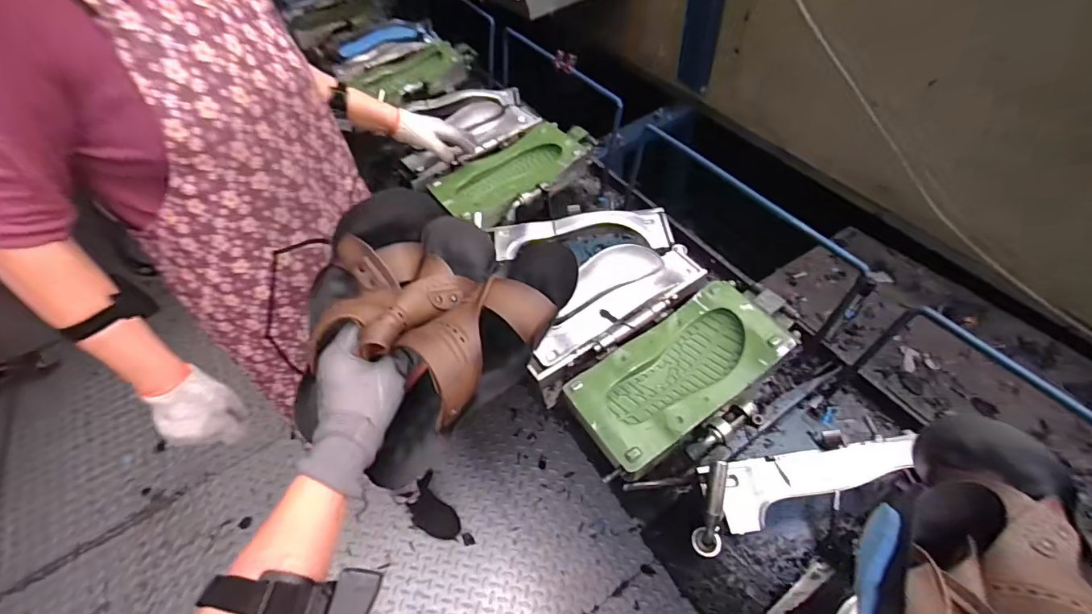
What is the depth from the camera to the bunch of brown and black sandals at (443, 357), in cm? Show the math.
Edge pixels: (463, 219), (351, 497)
True size parallel to the image plane ≈ 29.9 cm
Size in pixels = √((463 - 351)² + (497 - 219)²) = 300 px
Focal length ≈ 470 px
Depth = focal length · true size / size in pixels = 470 · 29.9 / 300 = 46.8 cm
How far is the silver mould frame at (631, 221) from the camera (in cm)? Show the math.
Edge pixels: (493, 239), (670, 228)
True size parallel to the image plane ≈ 36.1 cm
Size in pixels = √((670 - 493)² + (239 - 228)²) = 177 px
Depth = focal length · true size / size in pixels = 470 · 36.1 / 177 = 95.9 cm
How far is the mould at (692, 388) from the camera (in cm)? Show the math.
Edge pixels: (593, 440), (759, 308)
True size parallel to the image plane ≈ 34.3 cm
Size in pixels = √((759 - 593)² + (440 - 308)²) = 212 px
Depth = focal length · true size / size in pixels = 470 · 34.3 / 212 = 76.0 cm
